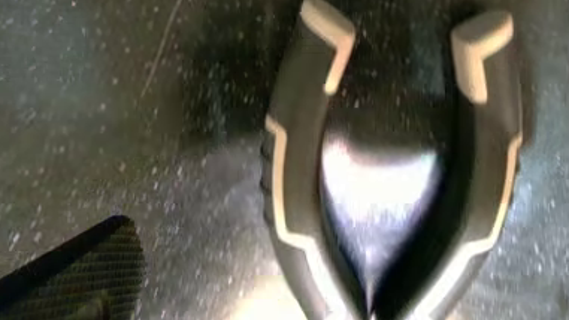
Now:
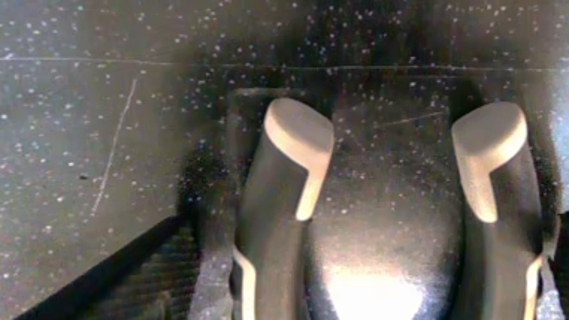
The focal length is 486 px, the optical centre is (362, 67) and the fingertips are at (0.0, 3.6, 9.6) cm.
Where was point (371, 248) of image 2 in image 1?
[378, 138]
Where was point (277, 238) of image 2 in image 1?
[307, 107]
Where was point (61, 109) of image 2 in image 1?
[123, 0]
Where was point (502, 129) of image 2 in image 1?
[494, 26]
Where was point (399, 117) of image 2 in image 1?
[408, 22]
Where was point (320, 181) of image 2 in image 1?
[345, 60]
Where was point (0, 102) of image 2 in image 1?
out of view
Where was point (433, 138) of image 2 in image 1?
[435, 42]
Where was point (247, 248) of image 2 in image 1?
[279, 119]
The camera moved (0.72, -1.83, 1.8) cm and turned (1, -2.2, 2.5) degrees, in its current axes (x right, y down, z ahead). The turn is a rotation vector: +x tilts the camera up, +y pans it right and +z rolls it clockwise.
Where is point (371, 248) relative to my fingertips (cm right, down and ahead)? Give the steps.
Same point in image 1: (378, 138)
Lens distortion: small
Without the rotation = (378, 138) rotated by (-1, 2.2, -2.5) degrees = (400, 146)
Shift in y = 146 - 248 = -102 px
Pixels from centre = 146 - 67 = 79 px
Depth = (focal length * move down - pixels from centre * move ahead) / shift = (486 * (-1.83) - 79 * 1.8) / (-102) = (-889.38 - 142.2) / (-102) = -1031.58 / (-102) = 10.1 cm
Right of the camera = (x - centre x) * depth / focal length = (371 - 362) * 10.1 / 486 = 0.2 cm
Down from the camera = (y - centre y) * depth / focal length = (248 - 67) * 10.1 / 486 = 3.8 cm
From the fingertips = (right, down, depth) - fingertips = (0.2, 3.8, 10.1) - (0.0, 3.6, 9.6) = (0.2, 0.2, 0.5) cm
Between the fingers? yes
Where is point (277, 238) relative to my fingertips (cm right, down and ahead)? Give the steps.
Same point in image 1: (307, 107)
Lens distortion: small
Without the rotation = (307, 107) rotated by (-1, 2.2, -2.5) degrees = (328, 117)
Shift in y = 117 - 238 = -121 px
Pixels from centre = 117 - 67 = 50 px
Depth = (focal length * move down - pixels from centre * move ahead) / shift = (486 * (-1.83) - 50 * 1.8) / (-121) = (-889.38 - 90) / (-121) = -979.38 / (-121) = 8.1 cm
Right of the camera = (x - centre x) * depth / focal length = (277 - 362) * 8.1 / 486 = -1.4 cm
Down from the camera = (y - centre y) * depth / focal length = (238 - 67) * 8.1 / 486 = 2.8 cm
From the fingertips = (right, down, depth) - fingertips = (-1.4, 2.8, 8.1) - (0.0, 3.6, 9.6) = (-1.4, -0.8, -1.5) cm
Between the fingers? maybe
